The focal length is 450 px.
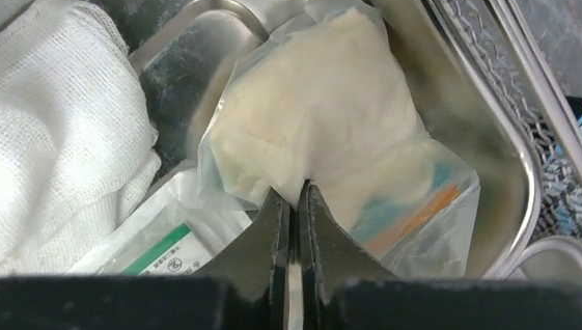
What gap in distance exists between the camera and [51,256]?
131mm

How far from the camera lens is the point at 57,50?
4.42 inches

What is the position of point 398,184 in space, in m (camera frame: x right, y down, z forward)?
(0.035, 0.006, 0.146)

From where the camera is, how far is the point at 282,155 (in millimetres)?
128

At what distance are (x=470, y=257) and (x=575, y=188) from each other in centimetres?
4.0

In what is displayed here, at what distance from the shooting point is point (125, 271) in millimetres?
140

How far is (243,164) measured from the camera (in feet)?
0.431

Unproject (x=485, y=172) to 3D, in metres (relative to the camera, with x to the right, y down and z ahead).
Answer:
(0.067, 0.003, 0.154)

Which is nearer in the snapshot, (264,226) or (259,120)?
(264,226)

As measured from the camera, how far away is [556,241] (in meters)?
0.159

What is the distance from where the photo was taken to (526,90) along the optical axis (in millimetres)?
123

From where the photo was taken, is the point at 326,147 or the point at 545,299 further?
the point at 326,147

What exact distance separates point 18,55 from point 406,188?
0.382ft

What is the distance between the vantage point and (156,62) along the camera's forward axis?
0.138m

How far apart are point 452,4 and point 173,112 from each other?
3.50 inches

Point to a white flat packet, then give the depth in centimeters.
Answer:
[163,251], 14.4 centimeters

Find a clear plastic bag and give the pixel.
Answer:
[330, 90]

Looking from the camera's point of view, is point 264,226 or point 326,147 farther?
point 326,147
